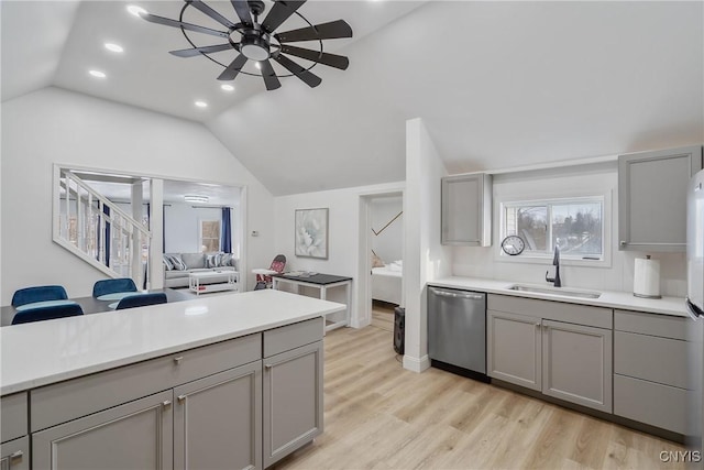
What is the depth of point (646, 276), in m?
2.56
